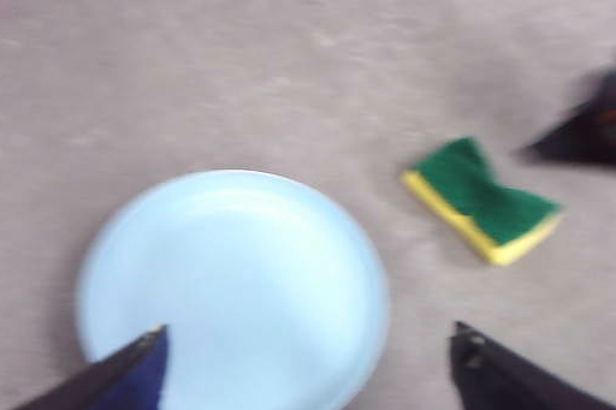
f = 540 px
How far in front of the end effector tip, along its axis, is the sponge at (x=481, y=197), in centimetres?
30.2 cm
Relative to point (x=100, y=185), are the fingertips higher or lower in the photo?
lower
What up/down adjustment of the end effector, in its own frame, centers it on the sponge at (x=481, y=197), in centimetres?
down: 5.5 cm
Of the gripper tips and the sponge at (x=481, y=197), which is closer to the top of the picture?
the sponge at (x=481, y=197)
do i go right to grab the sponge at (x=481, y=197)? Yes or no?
yes
